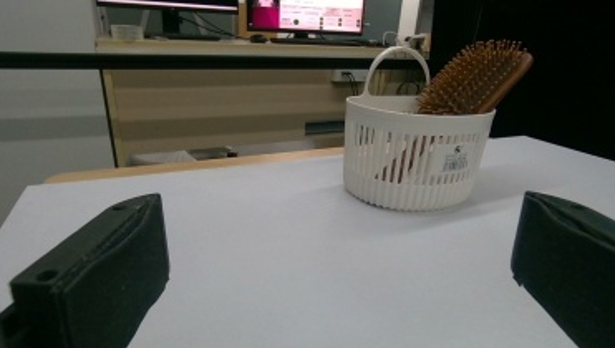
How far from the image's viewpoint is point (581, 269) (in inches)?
2.84

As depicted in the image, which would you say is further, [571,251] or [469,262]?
[469,262]

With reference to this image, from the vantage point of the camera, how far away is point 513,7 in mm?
1130

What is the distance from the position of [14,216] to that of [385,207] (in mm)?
354

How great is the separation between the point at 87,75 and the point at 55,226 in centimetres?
111.4

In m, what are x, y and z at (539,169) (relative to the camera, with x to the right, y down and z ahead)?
(0.332, -0.006, 0.518)

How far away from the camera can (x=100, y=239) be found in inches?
2.64

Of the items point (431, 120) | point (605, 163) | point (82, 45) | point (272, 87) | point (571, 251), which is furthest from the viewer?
point (272, 87)

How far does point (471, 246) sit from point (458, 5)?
1251 millimetres

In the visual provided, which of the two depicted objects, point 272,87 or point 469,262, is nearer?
point 469,262

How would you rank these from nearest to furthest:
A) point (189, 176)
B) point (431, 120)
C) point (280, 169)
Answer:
point (431, 120), point (189, 176), point (280, 169)

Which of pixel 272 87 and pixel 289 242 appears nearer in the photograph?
pixel 289 242

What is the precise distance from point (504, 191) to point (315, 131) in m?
1.299

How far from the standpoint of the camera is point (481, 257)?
0.978 ft

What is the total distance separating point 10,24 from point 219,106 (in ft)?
2.259

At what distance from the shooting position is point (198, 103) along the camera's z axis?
142.7cm

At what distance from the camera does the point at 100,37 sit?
48.47 inches

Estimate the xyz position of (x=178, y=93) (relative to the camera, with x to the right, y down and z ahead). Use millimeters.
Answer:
(-497, -308, 1378)

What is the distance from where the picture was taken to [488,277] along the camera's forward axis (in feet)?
0.894

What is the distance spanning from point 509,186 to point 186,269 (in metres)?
0.396

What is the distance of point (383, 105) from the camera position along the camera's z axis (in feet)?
1.395

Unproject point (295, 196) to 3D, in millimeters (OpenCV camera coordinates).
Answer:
(-13, 25, 396)

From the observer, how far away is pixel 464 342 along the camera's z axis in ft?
0.692
